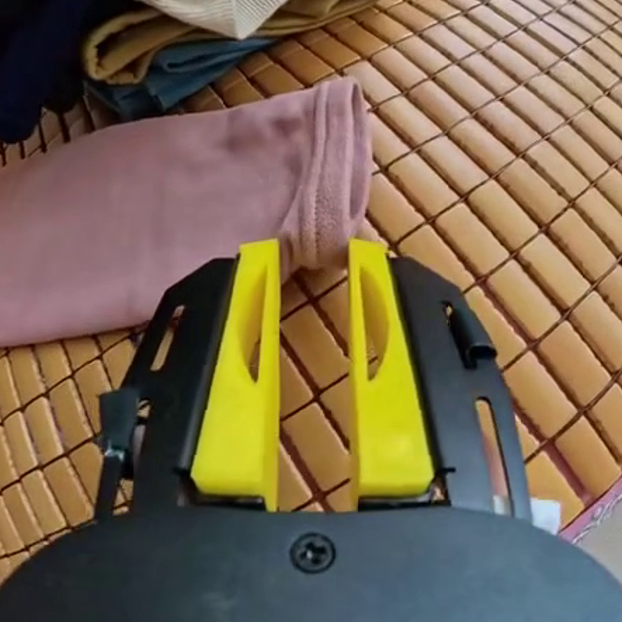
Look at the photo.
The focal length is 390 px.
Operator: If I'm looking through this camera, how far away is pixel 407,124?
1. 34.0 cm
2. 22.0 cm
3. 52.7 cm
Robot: 2.
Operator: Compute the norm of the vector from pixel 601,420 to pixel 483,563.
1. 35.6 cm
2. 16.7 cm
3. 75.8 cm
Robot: 2.
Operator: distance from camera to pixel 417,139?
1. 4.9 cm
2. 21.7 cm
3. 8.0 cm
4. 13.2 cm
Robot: 2.
